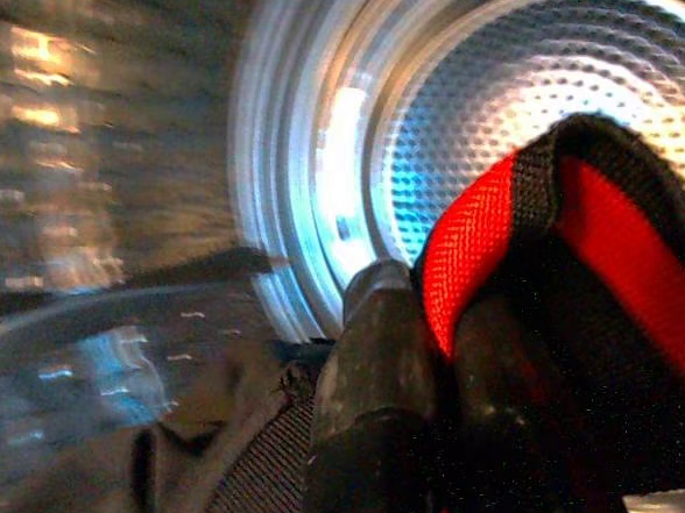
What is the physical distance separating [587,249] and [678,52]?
38.2 cm

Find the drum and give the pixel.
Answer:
(529, 136)

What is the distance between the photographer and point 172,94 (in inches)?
18.80

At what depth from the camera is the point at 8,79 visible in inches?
15.58

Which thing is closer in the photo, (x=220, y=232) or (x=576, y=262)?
(x=576, y=262)

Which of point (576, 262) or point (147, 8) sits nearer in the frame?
point (576, 262)

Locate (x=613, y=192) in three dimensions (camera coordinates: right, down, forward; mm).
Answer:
(41, -10, 70)

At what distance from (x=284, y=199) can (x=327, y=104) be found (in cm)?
11.4

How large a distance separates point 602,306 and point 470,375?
3.1cm

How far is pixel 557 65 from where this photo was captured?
402 millimetres

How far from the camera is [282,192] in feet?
1.75

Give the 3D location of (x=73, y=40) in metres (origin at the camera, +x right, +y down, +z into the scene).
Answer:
(-0.231, -0.186, 0.411)

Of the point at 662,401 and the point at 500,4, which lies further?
the point at 500,4

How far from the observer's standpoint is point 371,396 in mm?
57

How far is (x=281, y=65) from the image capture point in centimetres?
49.9

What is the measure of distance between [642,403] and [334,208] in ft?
1.53

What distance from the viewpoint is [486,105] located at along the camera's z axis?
445mm

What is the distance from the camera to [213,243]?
52.8 centimetres
